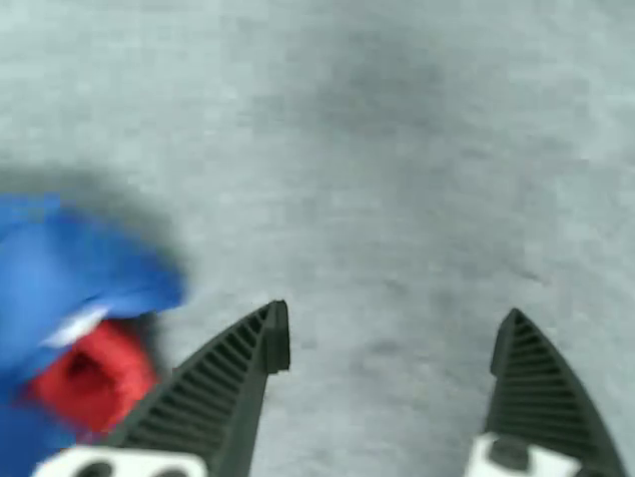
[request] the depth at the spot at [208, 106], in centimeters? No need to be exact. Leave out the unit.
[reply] 23
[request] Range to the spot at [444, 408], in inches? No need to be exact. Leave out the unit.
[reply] 9
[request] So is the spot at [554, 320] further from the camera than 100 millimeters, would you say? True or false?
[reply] True
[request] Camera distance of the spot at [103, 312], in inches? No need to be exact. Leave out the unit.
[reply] 8
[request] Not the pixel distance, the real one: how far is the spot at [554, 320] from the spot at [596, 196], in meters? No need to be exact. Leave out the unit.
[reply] 0.06
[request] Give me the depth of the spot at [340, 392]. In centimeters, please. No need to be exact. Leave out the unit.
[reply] 23
